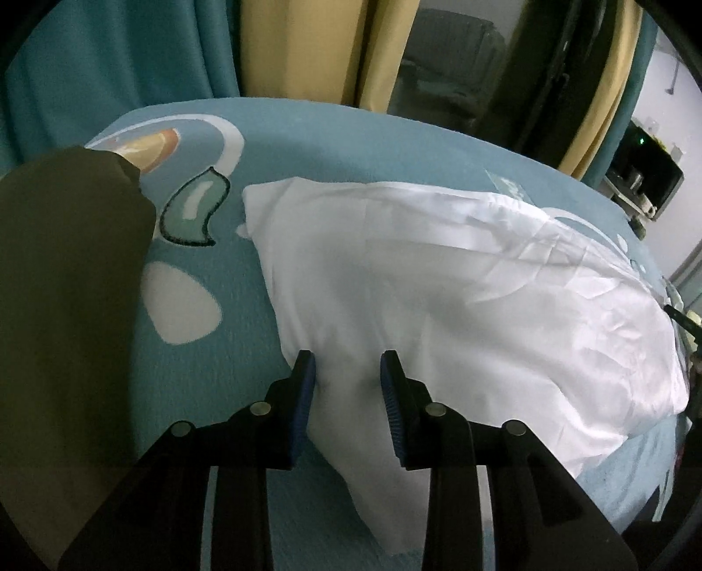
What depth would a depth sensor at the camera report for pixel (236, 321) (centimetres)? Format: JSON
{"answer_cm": 12.5}
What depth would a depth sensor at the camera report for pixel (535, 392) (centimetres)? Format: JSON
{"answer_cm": 11.8}
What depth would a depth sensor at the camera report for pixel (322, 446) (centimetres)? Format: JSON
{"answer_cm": 10.1}
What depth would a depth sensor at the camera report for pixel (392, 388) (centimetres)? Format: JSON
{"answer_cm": 9.2}
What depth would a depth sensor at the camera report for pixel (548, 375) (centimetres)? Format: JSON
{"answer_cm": 12.4}
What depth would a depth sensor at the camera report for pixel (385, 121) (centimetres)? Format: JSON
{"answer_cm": 30.8}
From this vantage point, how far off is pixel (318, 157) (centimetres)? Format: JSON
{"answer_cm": 22.4}
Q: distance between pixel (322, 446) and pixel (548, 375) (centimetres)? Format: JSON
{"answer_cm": 13.4}
